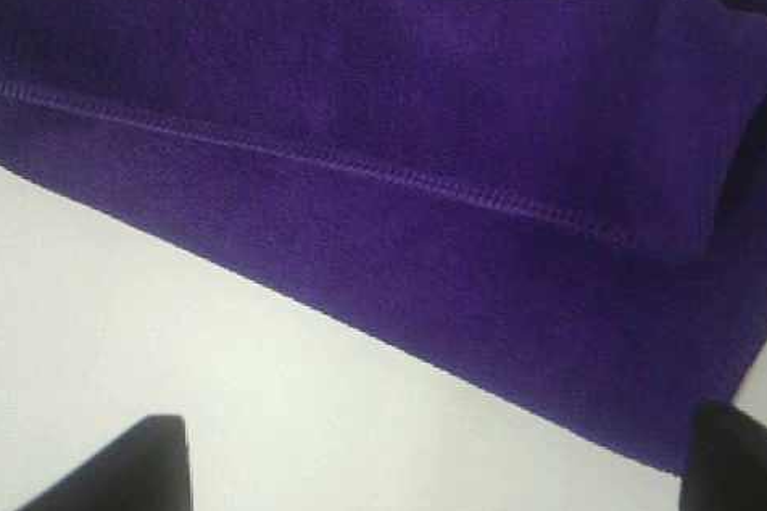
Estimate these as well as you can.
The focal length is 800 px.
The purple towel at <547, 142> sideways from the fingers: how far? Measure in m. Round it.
0.03 m to the right
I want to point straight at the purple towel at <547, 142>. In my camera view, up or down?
up
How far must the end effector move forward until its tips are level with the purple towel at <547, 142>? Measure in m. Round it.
0.10 m
